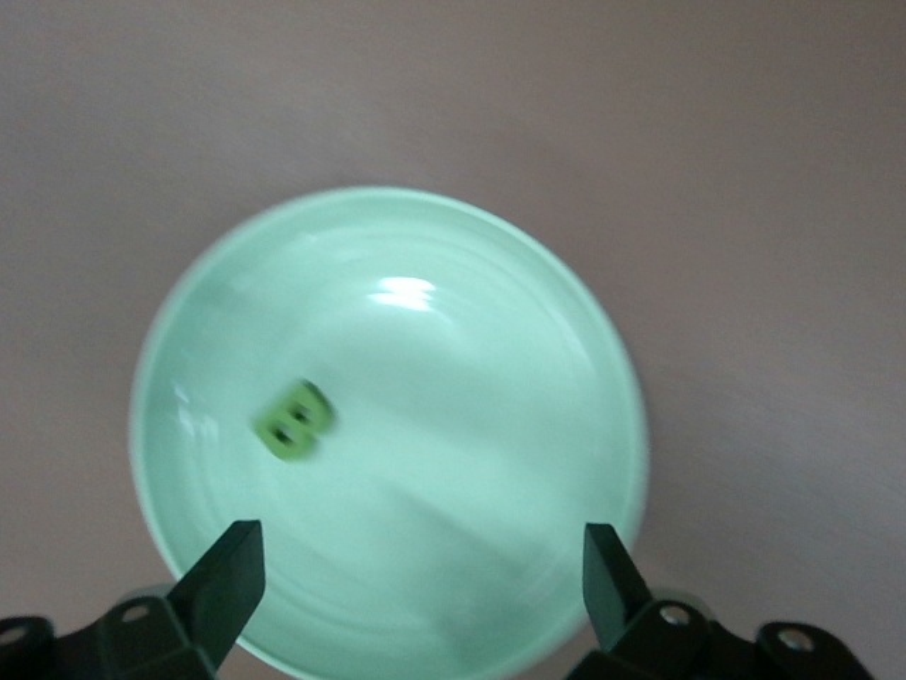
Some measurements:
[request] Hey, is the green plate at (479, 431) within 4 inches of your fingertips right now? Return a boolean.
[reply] True
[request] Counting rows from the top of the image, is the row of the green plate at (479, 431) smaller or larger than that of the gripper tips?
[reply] Smaller
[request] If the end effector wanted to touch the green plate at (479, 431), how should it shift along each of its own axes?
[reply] 0.8 inches to the right, 0.8 inches up and 2.6 inches forward
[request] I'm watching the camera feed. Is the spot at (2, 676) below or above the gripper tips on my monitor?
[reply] Below
